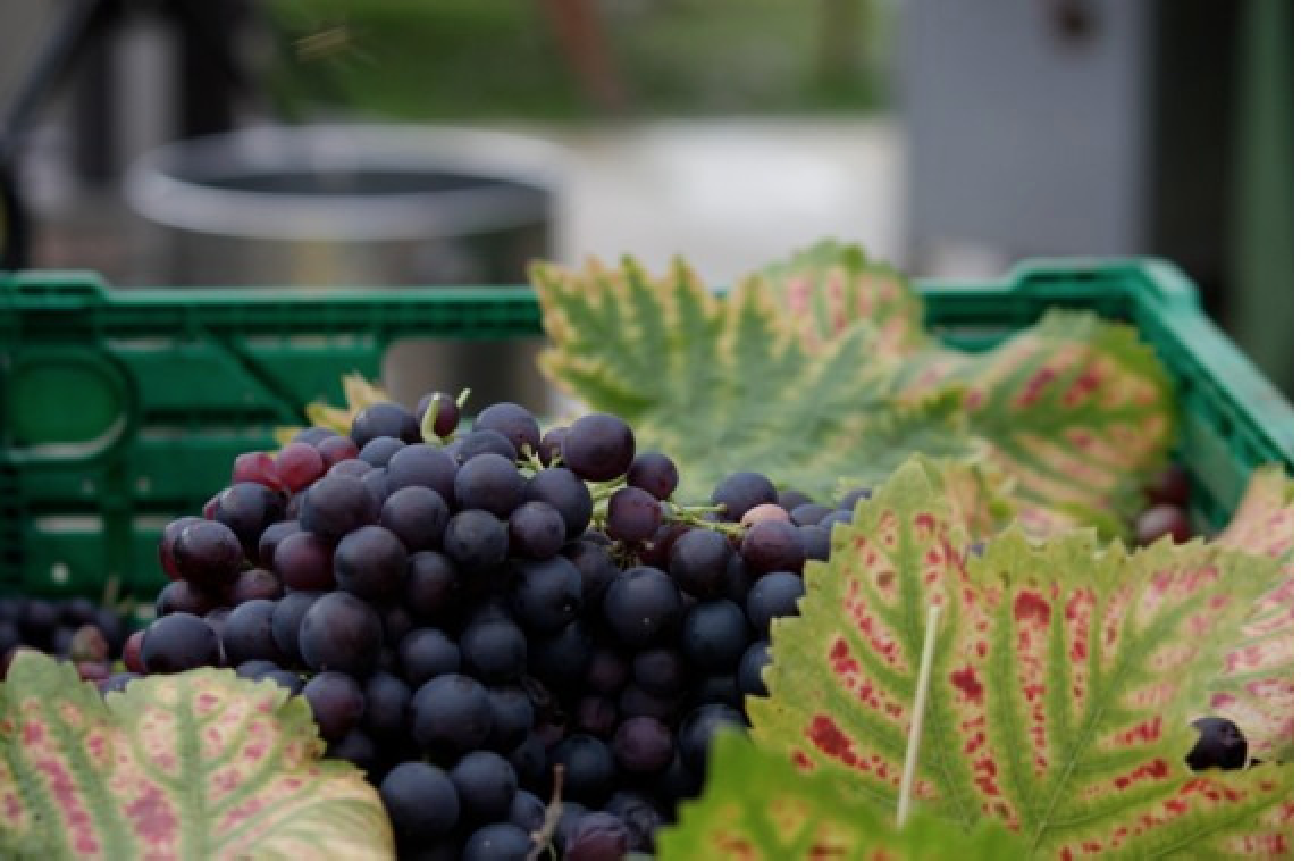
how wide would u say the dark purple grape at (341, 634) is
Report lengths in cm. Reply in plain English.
Around 1.6 cm across.
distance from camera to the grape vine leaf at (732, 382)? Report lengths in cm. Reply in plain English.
Maybe 79.3 cm.
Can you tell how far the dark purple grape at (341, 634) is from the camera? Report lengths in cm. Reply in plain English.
About 59.6 cm from the camera.
